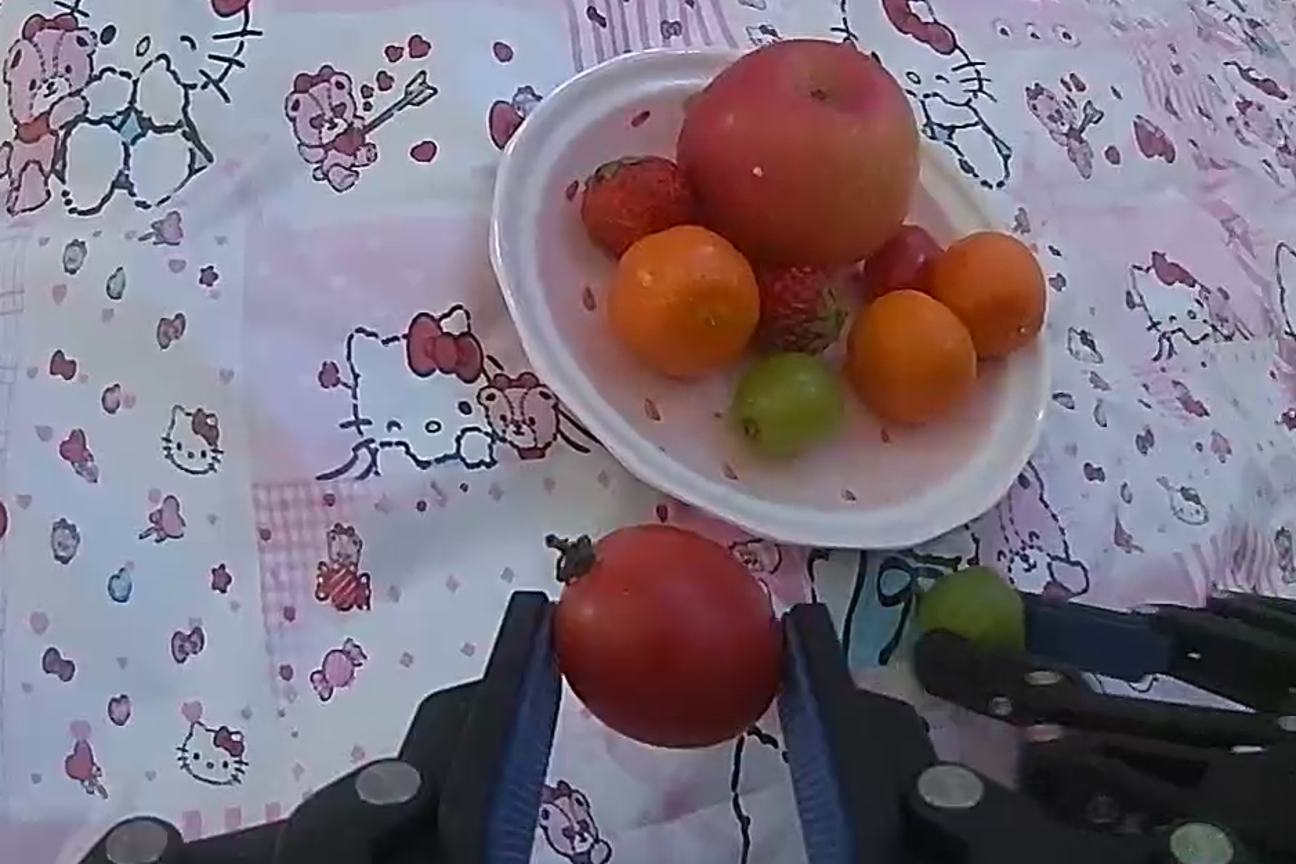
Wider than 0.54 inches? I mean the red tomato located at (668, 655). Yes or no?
yes
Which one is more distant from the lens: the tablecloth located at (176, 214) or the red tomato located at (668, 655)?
It would be the tablecloth.
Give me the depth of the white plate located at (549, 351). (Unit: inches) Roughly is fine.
Close to 9 inches.
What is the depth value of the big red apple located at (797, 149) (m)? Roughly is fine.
Looks like 0.25 metres.
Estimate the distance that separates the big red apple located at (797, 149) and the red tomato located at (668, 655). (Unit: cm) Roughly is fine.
18 centimetres
